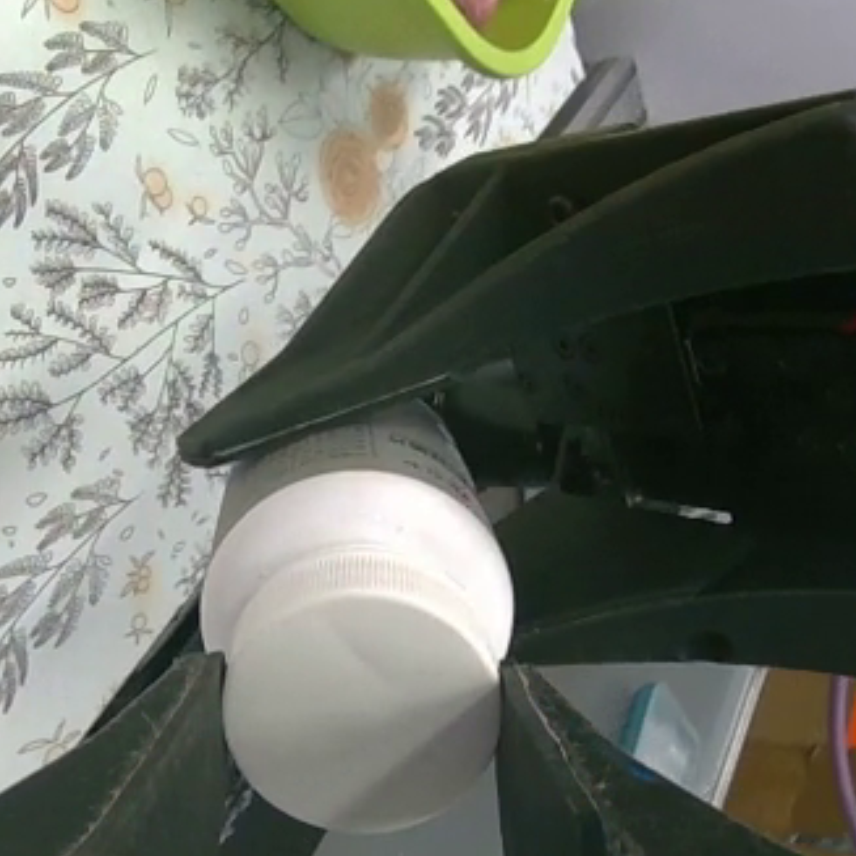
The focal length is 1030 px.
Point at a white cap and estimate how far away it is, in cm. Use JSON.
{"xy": [359, 679], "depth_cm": 13.7}
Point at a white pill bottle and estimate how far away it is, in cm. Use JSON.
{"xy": [354, 595], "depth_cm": 13.4}
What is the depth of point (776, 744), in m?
2.166
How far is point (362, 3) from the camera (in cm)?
34.2
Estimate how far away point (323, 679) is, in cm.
13.8
